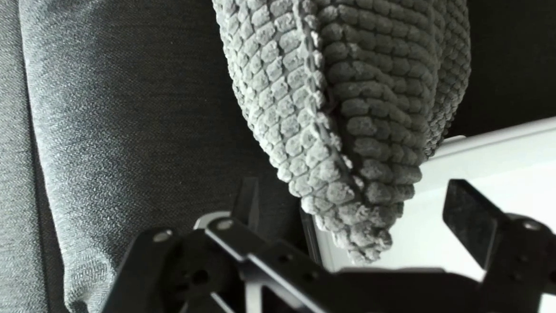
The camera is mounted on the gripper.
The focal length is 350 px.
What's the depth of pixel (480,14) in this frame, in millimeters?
585
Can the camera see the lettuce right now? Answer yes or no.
no
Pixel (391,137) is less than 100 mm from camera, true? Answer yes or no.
no
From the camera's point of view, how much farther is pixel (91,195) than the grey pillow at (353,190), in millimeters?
131
